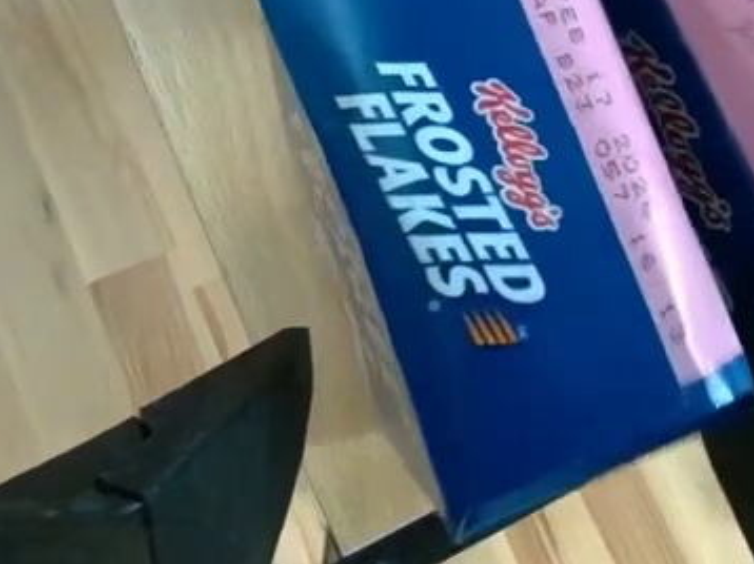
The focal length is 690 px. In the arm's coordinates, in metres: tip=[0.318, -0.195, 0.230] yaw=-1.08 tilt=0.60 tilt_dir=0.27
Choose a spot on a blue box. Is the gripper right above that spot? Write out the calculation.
Blue box: pixel (552, 348)
Spot straight below the gripper: (509, 351)
Offset right in the picture ≈ -0.004 m
Offset up in the picture ≈ -0.001 m
Picture right, in the arm's axes = (cos(yaw), sin(yaw)) = (cos(-1.08), sin(-1.08)) = (0.471, -0.882)
Picture up, in the arm's axes = (-sin(yaw), cos(yaw)) = (0.882, 0.471)
Move = offset right × picture right + offset up × picture up = -0.004 × (0.471, -0.882) + (-0.001) × (0.882, 0.471) = (-0.003, 0.003) m
Target = tip + move = (0.318, -0.195) + (-0.003, 0.003) = (0.315, -0.192) m
Length of the move = √((-0.003)² + 0.003²) = 0.004 m
Lined up (within 0.02 m)? 0.004 < 0.02, so yes
